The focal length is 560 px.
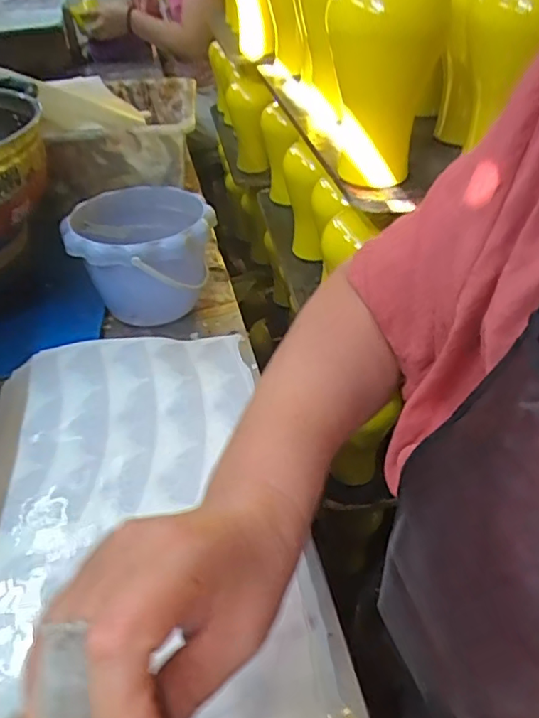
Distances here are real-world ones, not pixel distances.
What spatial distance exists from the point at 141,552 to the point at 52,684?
0.048 meters

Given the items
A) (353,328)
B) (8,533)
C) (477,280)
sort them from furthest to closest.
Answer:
(8,533), (353,328), (477,280)

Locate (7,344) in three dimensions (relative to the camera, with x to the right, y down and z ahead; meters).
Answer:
(-0.308, -0.017, 0.664)

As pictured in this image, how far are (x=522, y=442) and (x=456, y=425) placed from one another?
2.17 inches

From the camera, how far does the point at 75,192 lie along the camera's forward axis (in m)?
0.869

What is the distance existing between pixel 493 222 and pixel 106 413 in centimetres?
38.0

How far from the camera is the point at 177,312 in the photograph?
2.192 ft

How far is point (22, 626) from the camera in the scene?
0.371m

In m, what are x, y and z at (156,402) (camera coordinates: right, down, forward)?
(-0.106, 0.041, 0.533)

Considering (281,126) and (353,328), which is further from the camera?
(281,126)

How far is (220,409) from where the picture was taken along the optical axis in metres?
0.531

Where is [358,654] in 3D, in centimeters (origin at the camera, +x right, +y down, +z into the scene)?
(6.0, 19.9, 38.1)

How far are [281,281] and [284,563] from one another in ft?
3.183

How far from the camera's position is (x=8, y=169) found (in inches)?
22.48

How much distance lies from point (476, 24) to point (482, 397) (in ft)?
1.296

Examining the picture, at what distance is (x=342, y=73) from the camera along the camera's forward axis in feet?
1.616

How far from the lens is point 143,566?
19.6cm

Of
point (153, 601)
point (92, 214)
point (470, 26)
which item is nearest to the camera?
point (153, 601)

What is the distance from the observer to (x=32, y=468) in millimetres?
481

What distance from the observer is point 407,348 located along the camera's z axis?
35.9cm

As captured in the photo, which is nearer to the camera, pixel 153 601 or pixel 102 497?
pixel 153 601

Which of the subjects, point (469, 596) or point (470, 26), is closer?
point (469, 596)

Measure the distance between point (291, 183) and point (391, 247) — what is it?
1.723 feet
